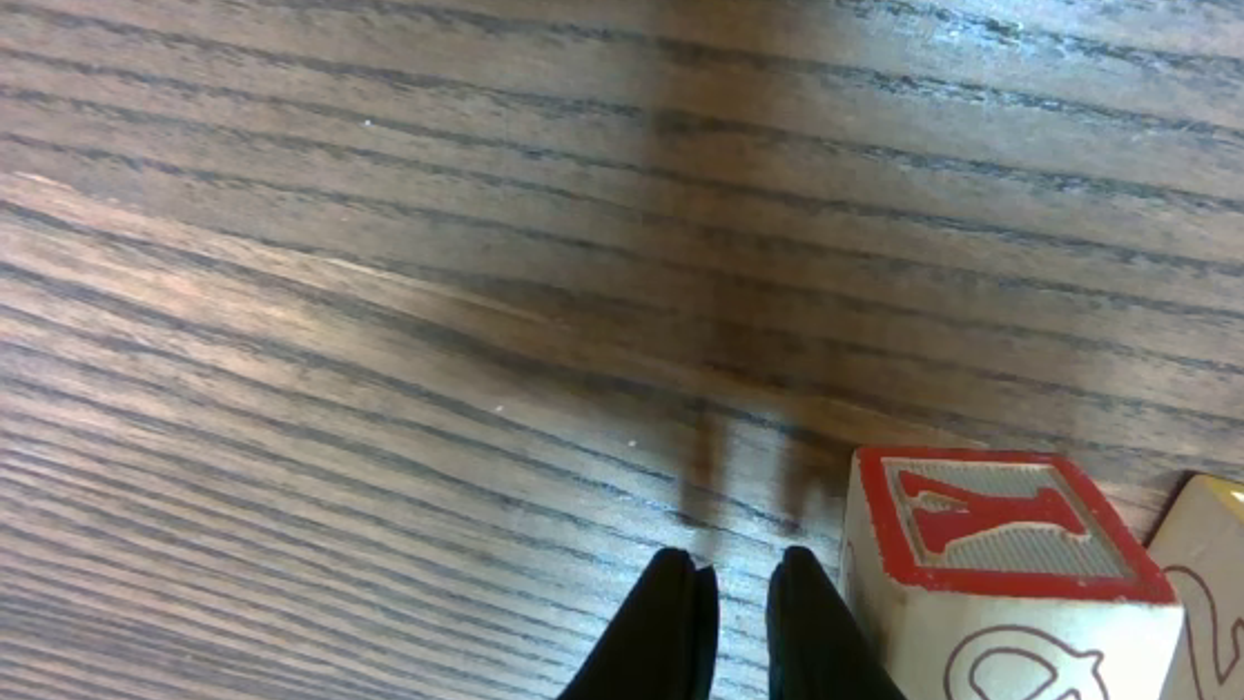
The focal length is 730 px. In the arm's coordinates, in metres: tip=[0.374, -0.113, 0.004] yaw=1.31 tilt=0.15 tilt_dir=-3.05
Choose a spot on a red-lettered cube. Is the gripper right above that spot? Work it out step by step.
Red-lettered cube: pixel (982, 522)
Where the gripper would land: (713, 539)
Error right in the image ≈ 0.031 m
Error up in the image ≈ 0.016 m
Image right, in the arm's axes = (cos(yaw), sin(yaw)) = (cos(1.31), sin(1.31)) = (0.258, 0.966)
Image up, in the arm's axes = (-sin(yaw), cos(yaw)) = (-0.966, 0.258)
Move = error right · image right + error up · image up = 0.031 · (0.258, 0.966) + 0.016 · (-0.966, 0.258) = (-0.007, 0.034) m
Target = tip + move = (0.374, -0.113) + (-0.007, 0.034) = (0.367, -0.079) m
Length of the move = √((-0.007)² + 0.034²) = 0.035 m
Lined up (within 0.02 m)? 0.035 ≥ 0.02, so no
